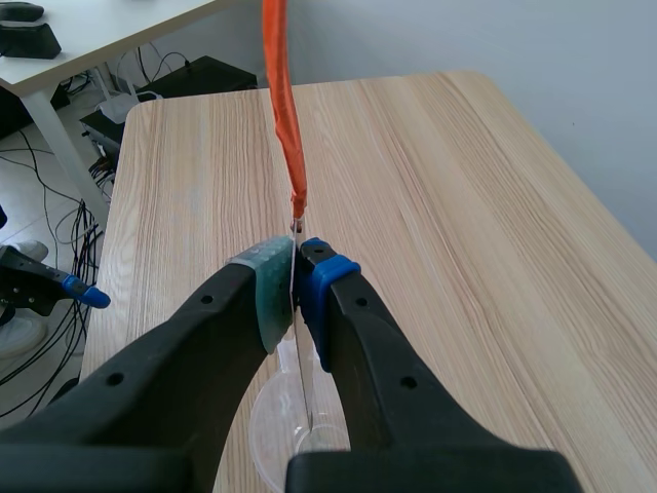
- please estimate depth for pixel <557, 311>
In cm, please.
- 40.0 cm, roughly.
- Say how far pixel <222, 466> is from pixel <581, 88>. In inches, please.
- About 34.7 in apart.
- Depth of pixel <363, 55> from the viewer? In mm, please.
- Roughly 1138 mm.
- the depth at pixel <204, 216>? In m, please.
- It's about 0.480 m away.
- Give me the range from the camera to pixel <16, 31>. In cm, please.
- About 69.1 cm.
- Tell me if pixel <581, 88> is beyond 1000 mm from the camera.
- no
